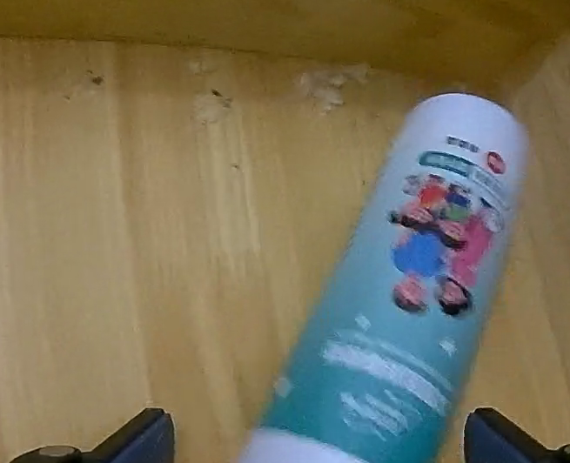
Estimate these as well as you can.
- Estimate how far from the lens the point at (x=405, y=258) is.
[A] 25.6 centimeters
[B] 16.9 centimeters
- [B]
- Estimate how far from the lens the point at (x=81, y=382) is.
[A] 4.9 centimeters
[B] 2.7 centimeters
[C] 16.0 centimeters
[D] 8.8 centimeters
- [C]
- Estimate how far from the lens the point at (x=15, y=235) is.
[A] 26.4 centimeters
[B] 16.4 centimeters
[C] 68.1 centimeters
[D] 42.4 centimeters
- [B]
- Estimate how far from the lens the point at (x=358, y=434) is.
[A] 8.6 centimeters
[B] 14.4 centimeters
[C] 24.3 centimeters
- [B]
